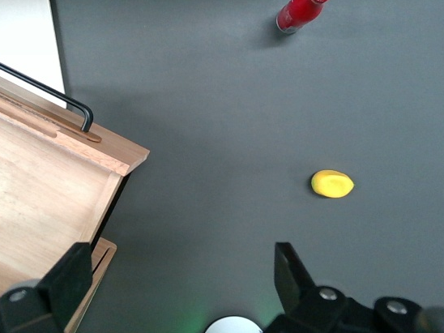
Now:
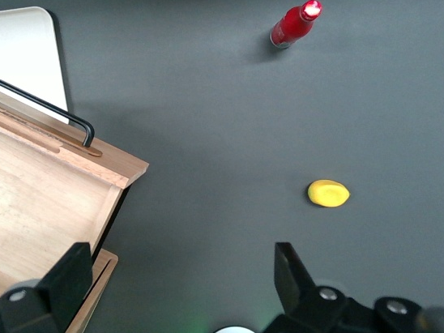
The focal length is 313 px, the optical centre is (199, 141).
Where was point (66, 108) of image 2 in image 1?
[63, 92]
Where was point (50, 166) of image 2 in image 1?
[47, 152]
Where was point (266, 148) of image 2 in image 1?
[269, 137]
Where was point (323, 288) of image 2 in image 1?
on the gripper
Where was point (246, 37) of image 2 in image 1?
[251, 21]
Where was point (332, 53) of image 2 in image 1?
[340, 40]
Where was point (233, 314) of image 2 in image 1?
[233, 304]
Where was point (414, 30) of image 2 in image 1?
[426, 16]
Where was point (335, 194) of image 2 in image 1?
[340, 184]
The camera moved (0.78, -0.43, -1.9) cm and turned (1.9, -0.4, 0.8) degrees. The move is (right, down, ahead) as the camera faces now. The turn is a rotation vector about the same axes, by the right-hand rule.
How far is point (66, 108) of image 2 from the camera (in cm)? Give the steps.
Match in image 1: (63, 92)
Lens distortion: small
Without the rotation = (63, 92) rotated by (-1.9, 0.4, -0.8) degrees = (66, 105)
Disparity in y = 105 - 108 = -3 px, too small to triangulate
Depth ≈ 66.8 cm
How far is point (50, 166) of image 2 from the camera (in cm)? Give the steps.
Match in image 1: (47, 152)
Lens distortion: small
Without the rotation = (47, 152) rotated by (-1.9, 0.4, -0.8) degrees = (50, 164)
Disparity in y = 164 - 166 = -2 px, too small to triangulate
Depth ≈ 47.5 cm
